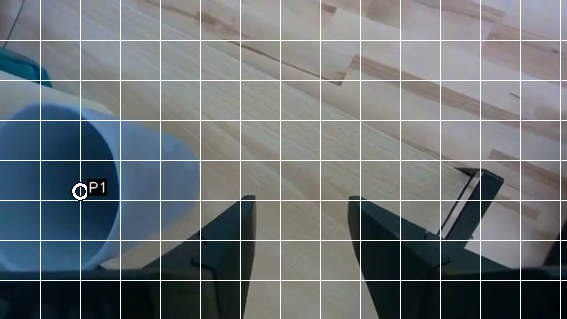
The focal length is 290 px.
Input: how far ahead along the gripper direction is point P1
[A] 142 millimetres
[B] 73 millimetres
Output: [B] 73 millimetres
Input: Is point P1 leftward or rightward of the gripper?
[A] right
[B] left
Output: [B] left
